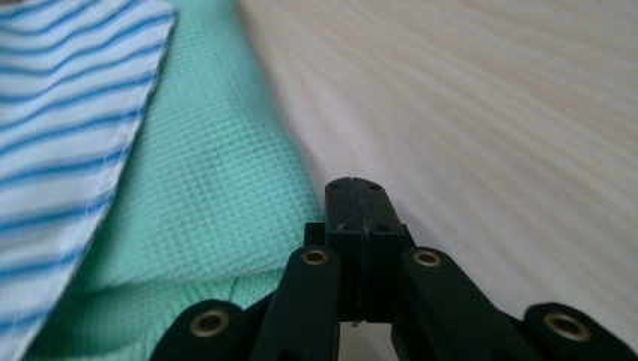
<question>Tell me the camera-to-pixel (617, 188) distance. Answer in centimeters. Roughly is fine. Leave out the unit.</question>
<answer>12</answer>
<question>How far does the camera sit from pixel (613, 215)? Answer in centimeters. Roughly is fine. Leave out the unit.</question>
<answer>11</answer>
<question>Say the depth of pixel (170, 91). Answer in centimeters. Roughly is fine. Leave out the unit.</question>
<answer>13</answer>
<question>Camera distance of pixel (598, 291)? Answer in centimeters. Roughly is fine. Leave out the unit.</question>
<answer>10</answer>
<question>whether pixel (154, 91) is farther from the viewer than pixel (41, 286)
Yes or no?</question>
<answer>yes</answer>
